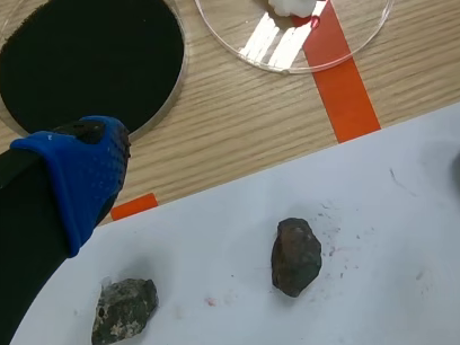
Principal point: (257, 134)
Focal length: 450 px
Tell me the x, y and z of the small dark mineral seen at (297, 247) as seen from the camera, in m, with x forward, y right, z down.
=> (0.164, 0.014, 0.042)
